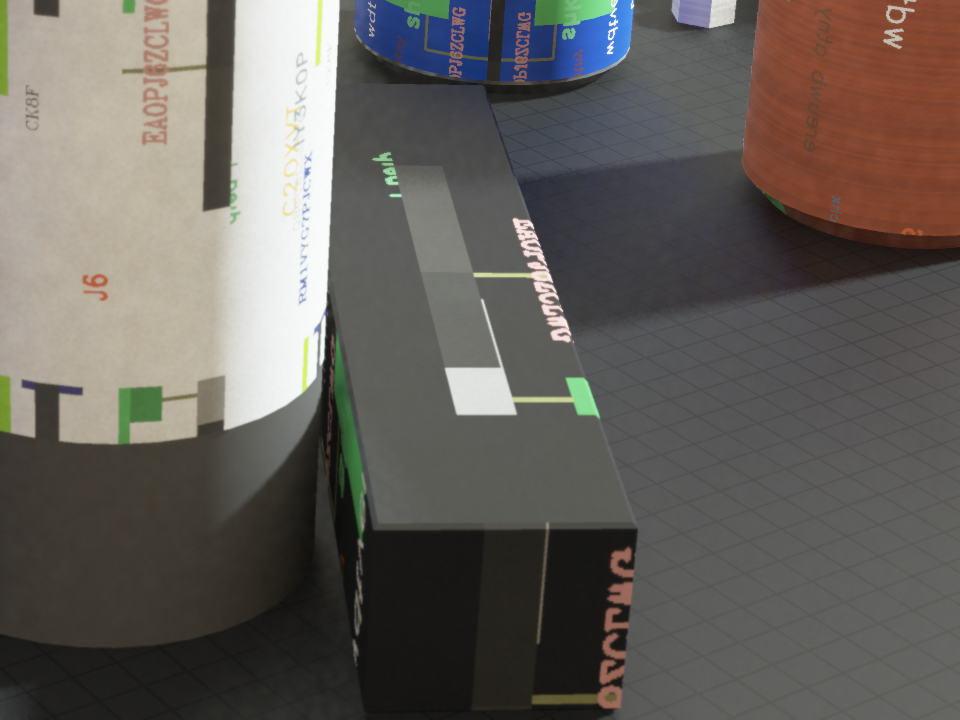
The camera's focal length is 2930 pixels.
Q1. Work out how far the box at [461, 426] is from the camera's viewpoint.
A: 766 mm
B: 511 mm
A1. B

Q2. what depth is point [214, 470] at
A: 500 mm
B: 963 mm
A2. A

Q3. How far from the camera would you say point [898, 348] is?
A: 915 mm
B: 638 mm
A3. B

Q4. Which is the more faraway one, point [628, 602] or point [915, 15]?
A: point [915, 15]
B: point [628, 602]
A4. A

Q5. Find the depth of point [29, 242].
A: 475 mm
B: 824 mm
A5. A

Q6. how far away is point [798, 121] from the camera in this shot
A: 1060 mm
B: 1652 mm
C: 681 mm
A6. C

Q7. Now find how far the box at [461, 426] is from point [798, 121].
A: 327 mm
B: 198 mm
C: 543 mm
A7. B

